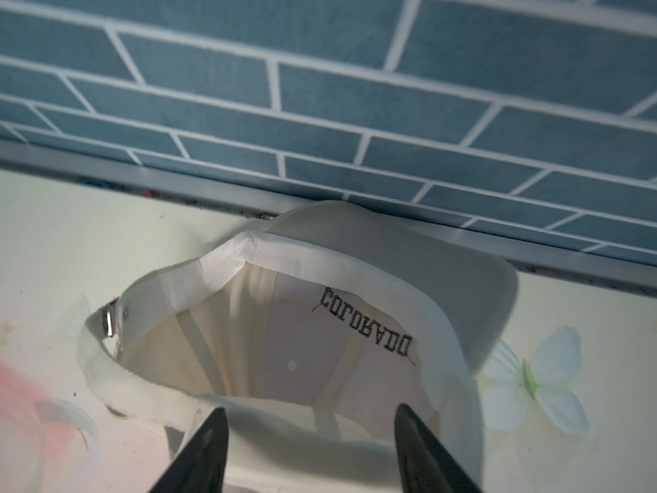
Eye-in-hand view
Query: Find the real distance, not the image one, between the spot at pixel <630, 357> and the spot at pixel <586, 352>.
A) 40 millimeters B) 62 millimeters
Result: A) 40 millimeters
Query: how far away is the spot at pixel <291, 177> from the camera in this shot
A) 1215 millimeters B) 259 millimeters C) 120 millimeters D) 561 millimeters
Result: B) 259 millimeters
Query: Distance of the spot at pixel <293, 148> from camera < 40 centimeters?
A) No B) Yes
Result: B) Yes
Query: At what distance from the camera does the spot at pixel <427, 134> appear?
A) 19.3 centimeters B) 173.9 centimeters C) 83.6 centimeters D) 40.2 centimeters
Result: A) 19.3 centimeters
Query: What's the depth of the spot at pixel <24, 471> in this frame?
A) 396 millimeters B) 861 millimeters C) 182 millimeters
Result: C) 182 millimeters
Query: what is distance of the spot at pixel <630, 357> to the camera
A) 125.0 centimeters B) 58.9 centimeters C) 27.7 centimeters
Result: C) 27.7 centimeters
